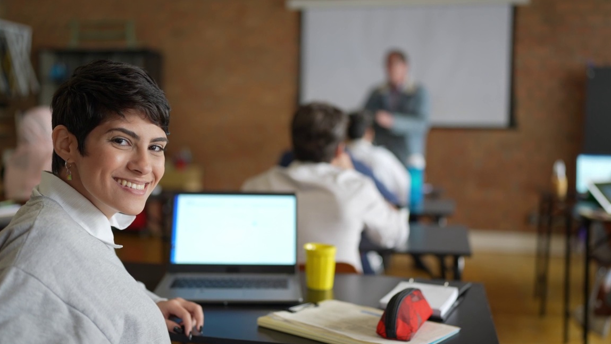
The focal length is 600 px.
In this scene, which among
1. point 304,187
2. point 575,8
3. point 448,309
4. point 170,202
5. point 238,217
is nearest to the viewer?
point 448,309

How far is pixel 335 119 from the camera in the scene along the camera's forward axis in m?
2.33

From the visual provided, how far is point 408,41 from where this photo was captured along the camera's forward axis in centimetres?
619

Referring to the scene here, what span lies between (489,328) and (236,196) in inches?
30.9

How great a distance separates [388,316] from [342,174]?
3.50 ft

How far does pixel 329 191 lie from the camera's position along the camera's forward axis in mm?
2180

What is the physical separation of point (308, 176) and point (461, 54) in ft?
14.1

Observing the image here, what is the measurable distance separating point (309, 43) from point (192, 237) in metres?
4.97

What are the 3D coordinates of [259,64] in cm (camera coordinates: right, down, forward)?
(-51, -119, 656)

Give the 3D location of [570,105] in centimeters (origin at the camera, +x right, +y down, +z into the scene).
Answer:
(262, -65, 596)

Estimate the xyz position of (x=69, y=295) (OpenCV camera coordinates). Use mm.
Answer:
(-328, 171, 823)

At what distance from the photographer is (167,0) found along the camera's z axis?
6.70 meters

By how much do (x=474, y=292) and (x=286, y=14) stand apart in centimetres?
525

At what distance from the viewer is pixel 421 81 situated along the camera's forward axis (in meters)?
6.17

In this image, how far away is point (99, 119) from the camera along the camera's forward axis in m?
0.95

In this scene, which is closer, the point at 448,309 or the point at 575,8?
the point at 448,309

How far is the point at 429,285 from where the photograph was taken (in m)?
1.61

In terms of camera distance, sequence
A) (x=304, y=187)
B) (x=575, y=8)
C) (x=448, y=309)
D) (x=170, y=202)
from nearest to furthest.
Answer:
(x=448, y=309) → (x=304, y=187) → (x=170, y=202) → (x=575, y=8)

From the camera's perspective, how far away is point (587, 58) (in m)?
5.90

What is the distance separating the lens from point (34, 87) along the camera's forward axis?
683 cm

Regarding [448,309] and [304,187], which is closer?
[448,309]

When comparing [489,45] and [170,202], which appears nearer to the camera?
[170,202]

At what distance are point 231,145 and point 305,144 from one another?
14.6ft
